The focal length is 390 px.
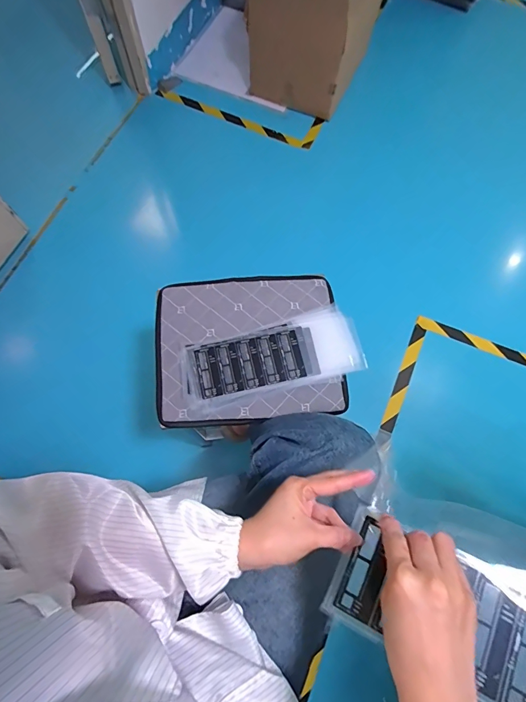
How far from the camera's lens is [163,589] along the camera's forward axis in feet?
1.236

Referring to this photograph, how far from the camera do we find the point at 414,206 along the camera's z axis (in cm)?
207.1

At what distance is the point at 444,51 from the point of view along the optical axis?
1762 millimetres

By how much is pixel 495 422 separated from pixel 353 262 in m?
1.340

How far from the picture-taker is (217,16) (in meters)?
1.681

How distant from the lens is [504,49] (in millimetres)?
1751

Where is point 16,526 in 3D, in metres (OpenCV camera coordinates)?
(-0.212, 0.151, 0.332)

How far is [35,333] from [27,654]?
1590 millimetres

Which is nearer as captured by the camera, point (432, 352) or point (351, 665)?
point (351, 665)

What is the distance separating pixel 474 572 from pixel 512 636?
0.052 meters

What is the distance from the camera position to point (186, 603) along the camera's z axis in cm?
42.4

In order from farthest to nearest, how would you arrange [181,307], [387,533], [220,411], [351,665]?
[351,665] → [181,307] → [220,411] → [387,533]

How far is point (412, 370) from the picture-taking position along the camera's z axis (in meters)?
1.142

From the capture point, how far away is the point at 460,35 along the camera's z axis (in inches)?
67.90

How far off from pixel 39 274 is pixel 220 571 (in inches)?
56.15

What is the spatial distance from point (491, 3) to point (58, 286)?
7.053 feet

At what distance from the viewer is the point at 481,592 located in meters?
0.349

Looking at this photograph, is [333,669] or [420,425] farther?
[420,425]

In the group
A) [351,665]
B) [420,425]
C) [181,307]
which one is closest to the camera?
[181,307]

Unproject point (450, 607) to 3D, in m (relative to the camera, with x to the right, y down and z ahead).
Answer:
(0.132, 0.180, 0.272)

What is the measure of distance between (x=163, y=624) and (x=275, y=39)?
1.693m

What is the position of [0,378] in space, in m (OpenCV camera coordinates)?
(-0.998, 0.103, 1.471)

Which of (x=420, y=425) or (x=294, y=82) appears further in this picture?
(x=294, y=82)
